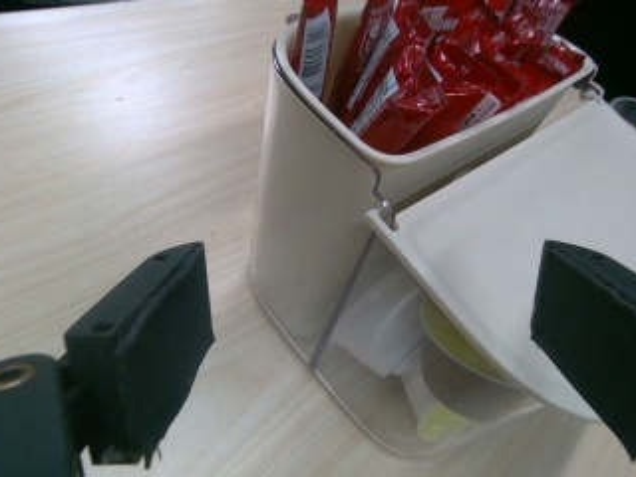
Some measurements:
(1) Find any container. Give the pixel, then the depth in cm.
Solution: (315, 199), 15.0 centimetres
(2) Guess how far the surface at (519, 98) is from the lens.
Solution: 15.8 centimetres
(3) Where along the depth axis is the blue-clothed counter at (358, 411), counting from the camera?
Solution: Not in this picture
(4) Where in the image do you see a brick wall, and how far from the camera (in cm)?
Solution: Not visible
